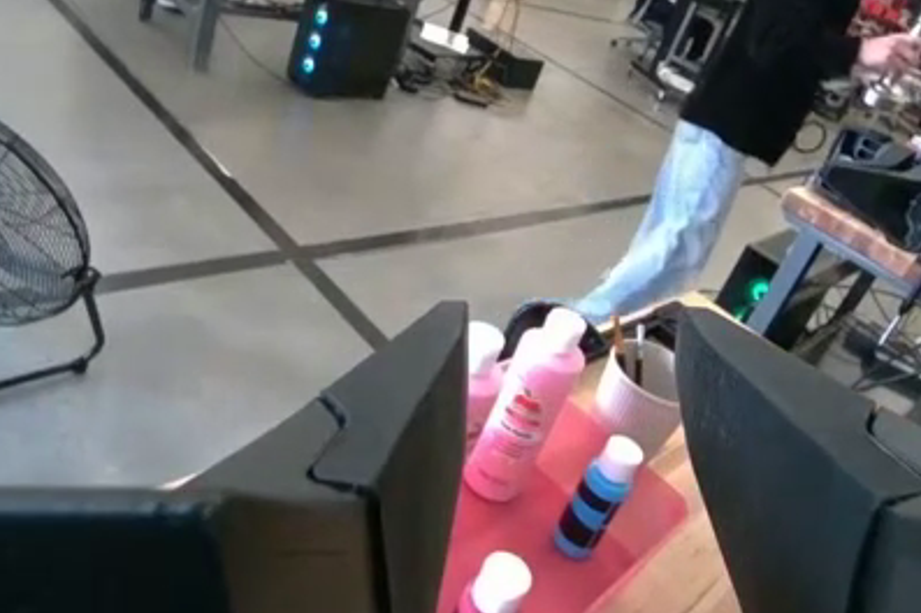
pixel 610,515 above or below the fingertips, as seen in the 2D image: below
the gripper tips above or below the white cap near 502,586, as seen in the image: above
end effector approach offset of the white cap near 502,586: 0.211 metres
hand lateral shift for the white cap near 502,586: 0.012 metres to the left
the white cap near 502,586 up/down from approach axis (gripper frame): 0.263 metres down
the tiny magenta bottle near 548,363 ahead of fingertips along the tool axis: 0.368 metres
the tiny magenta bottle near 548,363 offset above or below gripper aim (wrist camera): 0.221 metres down
